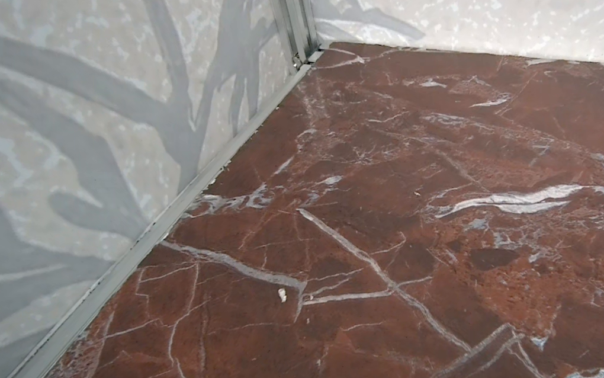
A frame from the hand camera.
Quick one: depth of the surface at (125, 343) in inches? No need to be exact. Reply in plain English.
Answer: That's 9 in.
Tell me the distance from the camera to the surface at (527, 61). I need it in inches. No need to be exact. Reply in plain English.
Answer: Approximately 14 in.
Checking: how far is the surface at (209, 309) from my camera right now in inches? No need to be exact. Reply in plain English.
Answer: Maybe 9 in.
From this vantage point, how far off is the surface at (198, 351) in inches? No need to be exact. Reply in plain English.
Answer: Approximately 9 in.
What's the distance to the surface at (510, 221) from the camera position in inches? No need to be exact. Reply in plain English.
Answer: About 9 in.
Not the pixel distance, the real one: how far is the surface at (292, 131) from the surface at (198, 351) in inches? No need to be exact. Reply in plain English.
Answer: I'd say 7 in.
Need the closer of the surface at (292, 131) and the surface at (303, 337) to the camera. Reply in plain English.
Answer: Pretty sure it's the surface at (303, 337).
